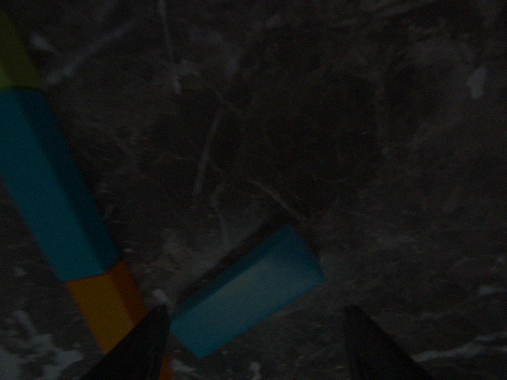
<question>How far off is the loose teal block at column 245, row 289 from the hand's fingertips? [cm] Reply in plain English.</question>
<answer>The fingertips are 1.7 centimetres from the loose teal block at column 245, row 289.</answer>
